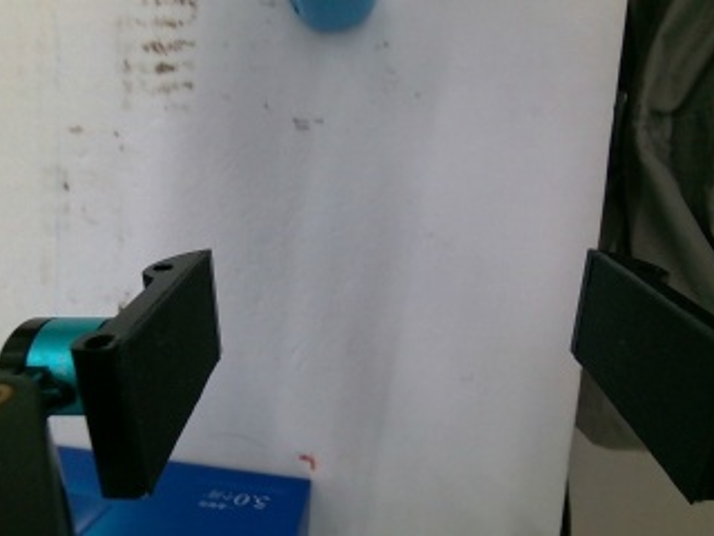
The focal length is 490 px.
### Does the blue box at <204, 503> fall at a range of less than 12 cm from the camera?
no

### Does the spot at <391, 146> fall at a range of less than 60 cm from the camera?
yes

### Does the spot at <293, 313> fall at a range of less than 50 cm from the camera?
yes

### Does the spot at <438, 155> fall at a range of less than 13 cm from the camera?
no

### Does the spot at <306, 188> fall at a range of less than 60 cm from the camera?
yes

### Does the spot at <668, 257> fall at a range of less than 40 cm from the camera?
yes

